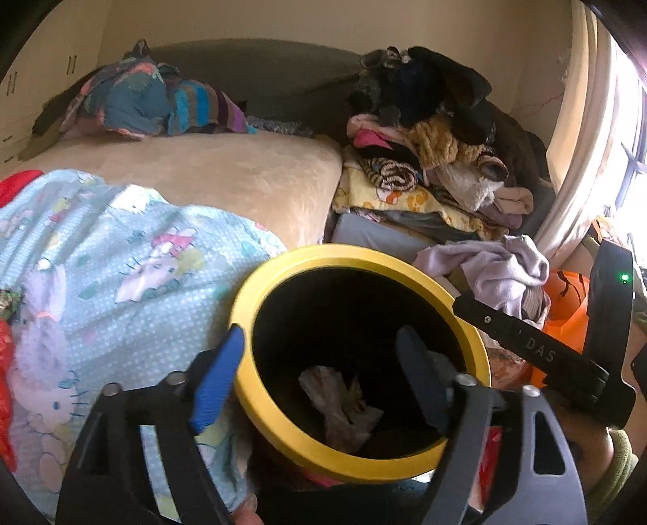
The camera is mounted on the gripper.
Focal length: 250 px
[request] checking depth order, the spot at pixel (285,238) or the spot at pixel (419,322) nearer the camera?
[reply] spot at pixel (419,322)
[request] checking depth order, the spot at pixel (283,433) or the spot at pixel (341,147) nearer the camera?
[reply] spot at pixel (283,433)
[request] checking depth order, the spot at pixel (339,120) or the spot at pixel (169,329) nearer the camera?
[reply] spot at pixel (169,329)
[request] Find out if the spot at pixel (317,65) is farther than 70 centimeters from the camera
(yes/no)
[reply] yes
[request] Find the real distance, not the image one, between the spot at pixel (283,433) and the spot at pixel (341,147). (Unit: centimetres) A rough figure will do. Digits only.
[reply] 141
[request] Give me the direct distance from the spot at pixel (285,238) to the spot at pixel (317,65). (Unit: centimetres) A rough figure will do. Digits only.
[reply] 130
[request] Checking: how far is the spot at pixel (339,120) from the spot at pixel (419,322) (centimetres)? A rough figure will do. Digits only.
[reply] 129
